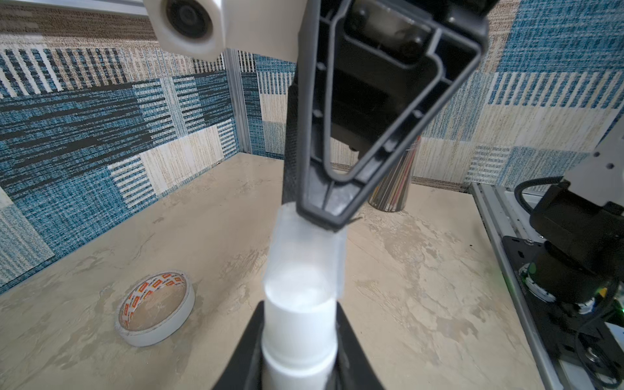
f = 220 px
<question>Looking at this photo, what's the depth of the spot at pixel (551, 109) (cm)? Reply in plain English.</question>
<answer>Along the camera's viewing axis, the spot at pixel (551, 109) is 45.0 cm out.</answer>
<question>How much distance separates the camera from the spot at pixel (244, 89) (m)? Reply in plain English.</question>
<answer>The spot at pixel (244, 89) appears at a camera distance of 0.749 m.</answer>
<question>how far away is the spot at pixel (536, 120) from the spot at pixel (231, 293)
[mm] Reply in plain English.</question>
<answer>distance from the spot at pixel (231, 293) to the spot at pixel (536, 120) is roughly 687 mm</answer>
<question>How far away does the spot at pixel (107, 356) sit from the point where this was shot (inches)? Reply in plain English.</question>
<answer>The camera sees the spot at pixel (107, 356) at a depth of 10.4 in.</answer>
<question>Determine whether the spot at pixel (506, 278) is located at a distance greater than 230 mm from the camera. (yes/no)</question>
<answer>Yes</answer>
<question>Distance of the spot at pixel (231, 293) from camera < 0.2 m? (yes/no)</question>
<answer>No</answer>
